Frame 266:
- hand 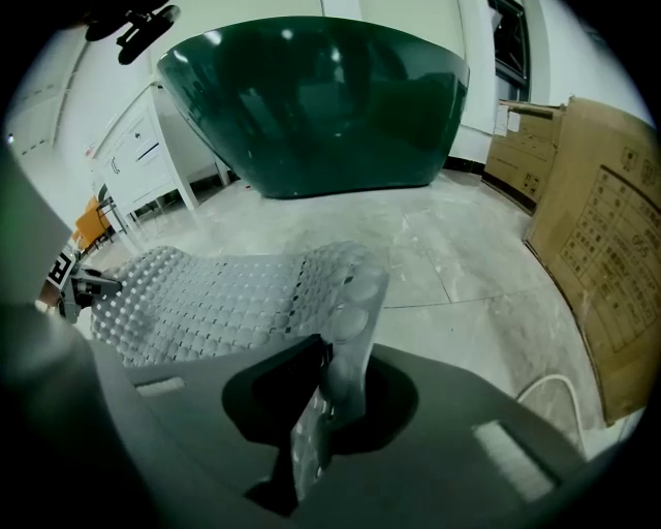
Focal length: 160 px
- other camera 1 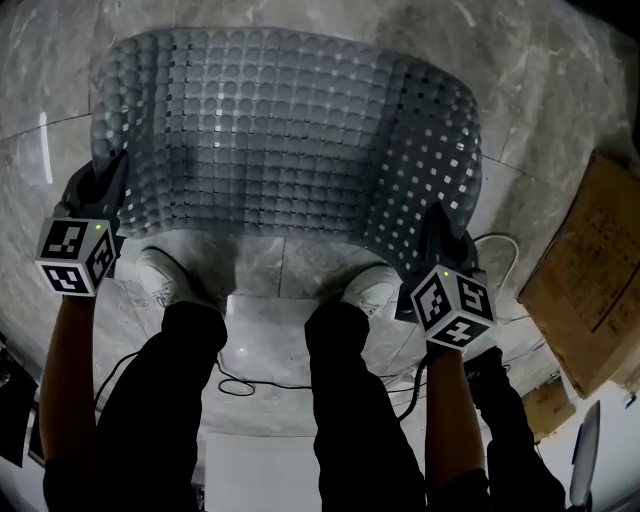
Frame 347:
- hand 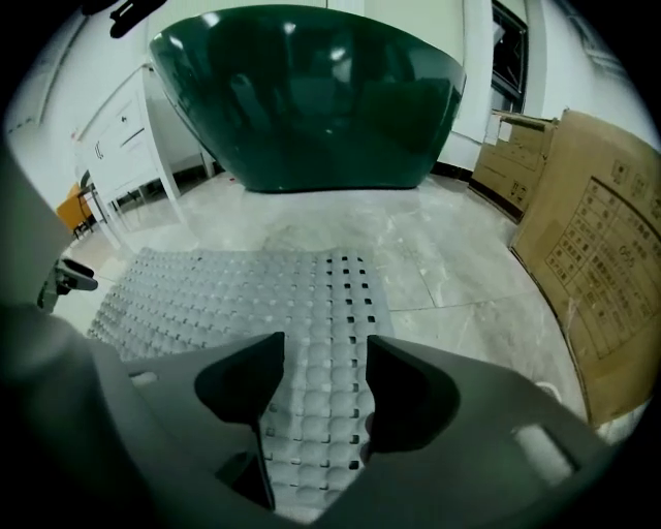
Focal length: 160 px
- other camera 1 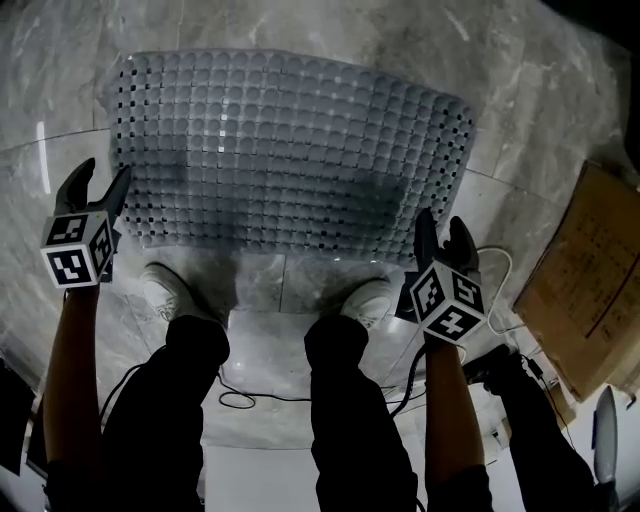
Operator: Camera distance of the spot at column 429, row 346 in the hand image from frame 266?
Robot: 6.8 inches
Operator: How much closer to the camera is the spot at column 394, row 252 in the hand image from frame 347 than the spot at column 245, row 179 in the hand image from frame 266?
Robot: 8.7 inches
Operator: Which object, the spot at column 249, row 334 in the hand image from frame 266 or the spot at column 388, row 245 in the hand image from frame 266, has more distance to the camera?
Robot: The spot at column 388, row 245 in the hand image from frame 266
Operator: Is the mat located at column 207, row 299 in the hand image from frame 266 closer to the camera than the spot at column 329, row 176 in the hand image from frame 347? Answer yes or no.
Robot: Yes
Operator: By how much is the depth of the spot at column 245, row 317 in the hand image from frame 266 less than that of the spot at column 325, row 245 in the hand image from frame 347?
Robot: 3.4 inches
